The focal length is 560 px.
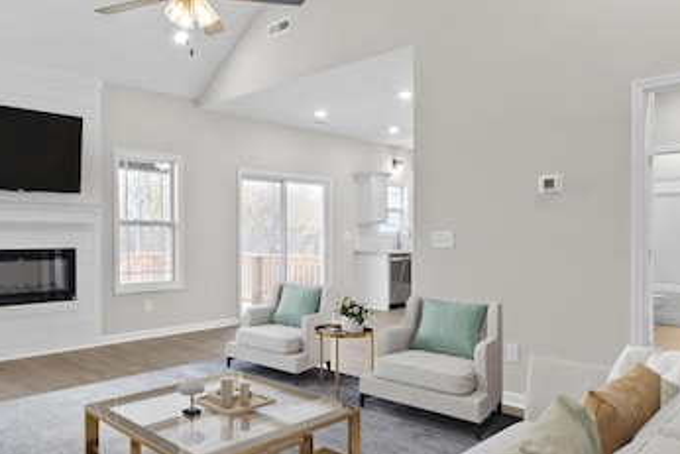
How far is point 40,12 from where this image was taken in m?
4.79

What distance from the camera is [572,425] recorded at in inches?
58.5

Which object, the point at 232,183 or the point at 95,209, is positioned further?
the point at 232,183

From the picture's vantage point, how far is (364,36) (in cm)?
504

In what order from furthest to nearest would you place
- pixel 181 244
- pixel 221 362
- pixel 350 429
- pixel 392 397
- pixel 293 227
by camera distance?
pixel 293 227 > pixel 181 244 > pixel 221 362 > pixel 392 397 > pixel 350 429

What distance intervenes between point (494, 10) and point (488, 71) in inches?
17.5

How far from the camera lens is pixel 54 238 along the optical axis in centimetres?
543

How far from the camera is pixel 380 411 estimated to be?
3938 mm

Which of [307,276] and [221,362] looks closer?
[221,362]

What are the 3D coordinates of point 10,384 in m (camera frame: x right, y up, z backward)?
(-2.70, -1.29, -4.24)

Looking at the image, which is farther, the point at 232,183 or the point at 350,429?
the point at 232,183

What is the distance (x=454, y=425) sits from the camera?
3753 millimetres

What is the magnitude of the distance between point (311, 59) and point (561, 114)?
2.39 meters

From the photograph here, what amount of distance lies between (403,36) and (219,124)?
3.00m

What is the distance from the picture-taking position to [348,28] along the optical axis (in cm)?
514

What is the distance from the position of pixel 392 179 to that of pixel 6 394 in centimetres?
698

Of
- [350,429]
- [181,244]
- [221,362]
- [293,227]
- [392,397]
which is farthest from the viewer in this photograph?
[293,227]

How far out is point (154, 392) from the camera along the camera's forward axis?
310 centimetres

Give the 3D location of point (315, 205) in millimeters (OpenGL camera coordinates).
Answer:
(-414, 324, -8429)

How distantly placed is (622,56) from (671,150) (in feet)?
9.02

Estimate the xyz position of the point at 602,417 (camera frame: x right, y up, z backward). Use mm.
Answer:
(703, -522, -1633)

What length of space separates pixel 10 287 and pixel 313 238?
4.33m

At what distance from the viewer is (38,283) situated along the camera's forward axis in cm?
532
